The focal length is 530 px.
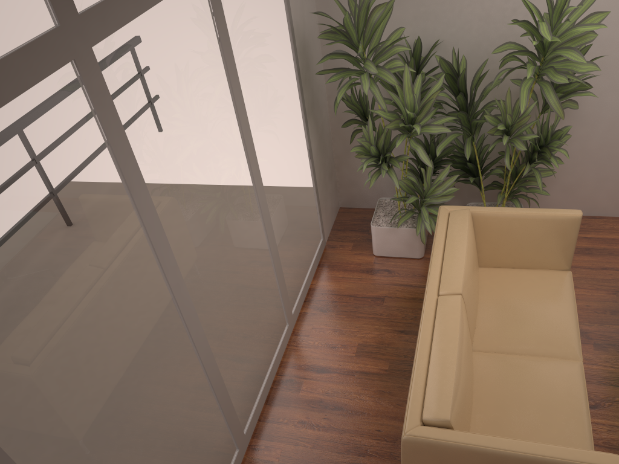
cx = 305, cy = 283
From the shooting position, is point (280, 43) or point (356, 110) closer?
point (280, 43)

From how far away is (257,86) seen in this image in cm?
302

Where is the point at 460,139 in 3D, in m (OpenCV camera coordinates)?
(1.26, -1.17, 4.33)

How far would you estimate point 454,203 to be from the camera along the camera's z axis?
4.74m

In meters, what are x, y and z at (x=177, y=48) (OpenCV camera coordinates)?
(-0.53, -0.98, 2.21)

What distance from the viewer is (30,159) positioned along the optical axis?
5.02 feet

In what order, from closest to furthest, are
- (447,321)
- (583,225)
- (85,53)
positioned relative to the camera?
(85,53) → (447,321) → (583,225)

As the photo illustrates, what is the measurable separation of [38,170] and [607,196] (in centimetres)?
425

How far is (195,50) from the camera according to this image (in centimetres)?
235

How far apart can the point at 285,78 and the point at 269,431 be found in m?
2.25

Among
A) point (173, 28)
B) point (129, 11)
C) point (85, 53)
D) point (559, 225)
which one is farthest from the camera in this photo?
point (559, 225)

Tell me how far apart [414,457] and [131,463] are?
1207 mm

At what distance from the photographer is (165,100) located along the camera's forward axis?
84.9 inches

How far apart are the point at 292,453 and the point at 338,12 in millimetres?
3113

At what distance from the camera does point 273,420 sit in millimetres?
3410

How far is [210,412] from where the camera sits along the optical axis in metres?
2.76

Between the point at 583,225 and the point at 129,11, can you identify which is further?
the point at 583,225

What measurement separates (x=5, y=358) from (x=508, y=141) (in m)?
3.20

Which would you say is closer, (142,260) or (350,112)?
(142,260)

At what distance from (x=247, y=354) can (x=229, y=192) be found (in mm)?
986

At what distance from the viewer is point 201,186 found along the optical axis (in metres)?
2.49

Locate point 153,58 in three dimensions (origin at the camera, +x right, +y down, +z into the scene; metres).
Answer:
(-0.59, -0.87, 2.06)

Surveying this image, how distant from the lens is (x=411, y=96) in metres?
3.34
